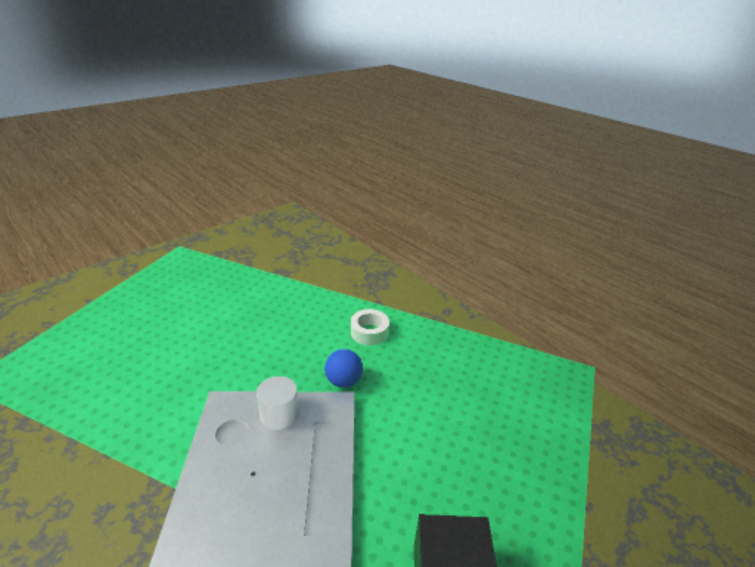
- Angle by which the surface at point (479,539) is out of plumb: 90 degrees
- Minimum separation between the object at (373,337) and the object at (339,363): 45 mm
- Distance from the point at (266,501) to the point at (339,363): 153 mm
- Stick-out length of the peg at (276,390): 35 mm
